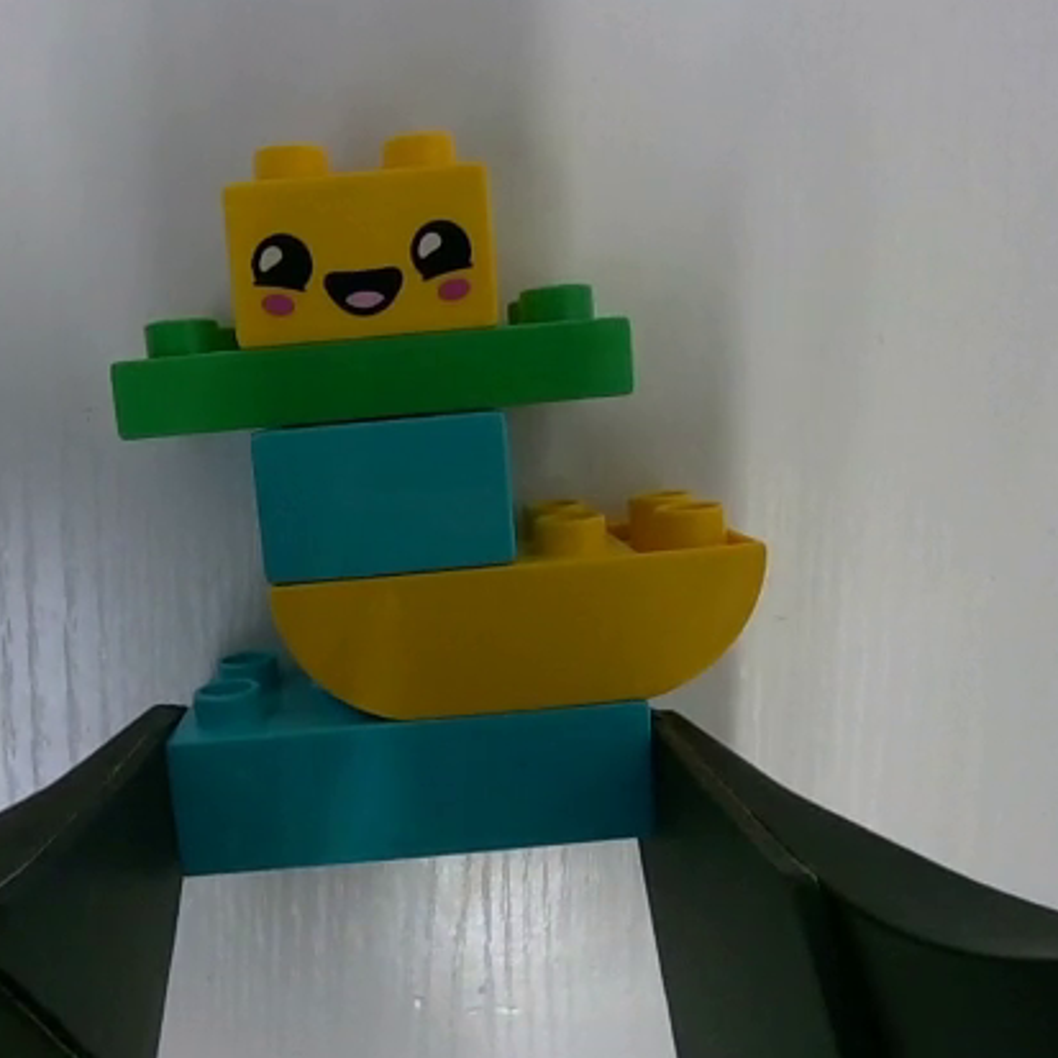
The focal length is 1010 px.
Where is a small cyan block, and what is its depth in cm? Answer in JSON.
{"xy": [382, 493], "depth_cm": 12.2}
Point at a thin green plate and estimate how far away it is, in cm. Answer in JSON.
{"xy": [365, 385], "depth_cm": 11.9}
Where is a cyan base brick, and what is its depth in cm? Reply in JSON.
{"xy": [411, 777], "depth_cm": 12.8}
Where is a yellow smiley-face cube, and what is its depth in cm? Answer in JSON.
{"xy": [359, 249], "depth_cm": 11.7}
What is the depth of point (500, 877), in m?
0.165
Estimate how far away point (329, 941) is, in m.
0.166
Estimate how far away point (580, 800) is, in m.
0.129
